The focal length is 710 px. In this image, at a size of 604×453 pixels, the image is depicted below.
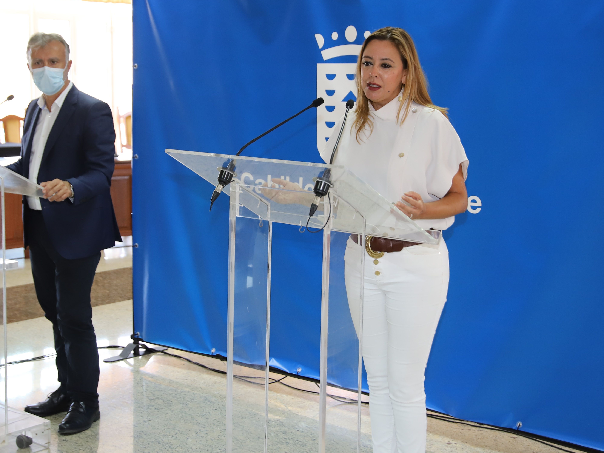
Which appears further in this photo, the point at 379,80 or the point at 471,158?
the point at 471,158

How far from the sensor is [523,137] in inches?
113

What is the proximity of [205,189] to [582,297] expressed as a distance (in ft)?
6.12

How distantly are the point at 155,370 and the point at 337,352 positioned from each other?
6.62ft

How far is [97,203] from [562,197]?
6.12 feet

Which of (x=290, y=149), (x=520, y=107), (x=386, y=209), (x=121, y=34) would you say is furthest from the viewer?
(x=121, y=34)

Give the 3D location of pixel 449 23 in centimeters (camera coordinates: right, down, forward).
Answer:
(60, -83, 296)

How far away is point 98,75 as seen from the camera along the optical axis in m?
10.7

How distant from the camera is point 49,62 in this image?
2.83 metres

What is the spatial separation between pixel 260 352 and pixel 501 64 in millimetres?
1591

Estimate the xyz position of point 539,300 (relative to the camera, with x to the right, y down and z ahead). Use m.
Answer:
(0.94, 0.29, 2.90)

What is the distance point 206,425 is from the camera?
3.11m

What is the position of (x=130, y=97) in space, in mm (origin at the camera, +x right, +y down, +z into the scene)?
(-2773, -2078, 11336)

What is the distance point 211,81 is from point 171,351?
62.0 inches

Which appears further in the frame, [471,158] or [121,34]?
[121,34]

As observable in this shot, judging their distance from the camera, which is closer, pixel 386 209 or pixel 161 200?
pixel 386 209

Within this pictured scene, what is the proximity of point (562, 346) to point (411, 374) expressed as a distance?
1.02 m

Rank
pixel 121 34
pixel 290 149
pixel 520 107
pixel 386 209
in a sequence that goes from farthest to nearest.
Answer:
pixel 121 34, pixel 290 149, pixel 520 107, pixel 386 209

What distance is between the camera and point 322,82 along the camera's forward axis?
3265 mm

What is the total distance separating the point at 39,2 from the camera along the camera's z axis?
9907 millimetres

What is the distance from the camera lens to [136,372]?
3.73 metres

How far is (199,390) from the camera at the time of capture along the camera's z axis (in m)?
3.53

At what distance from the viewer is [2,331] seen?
2672 mm
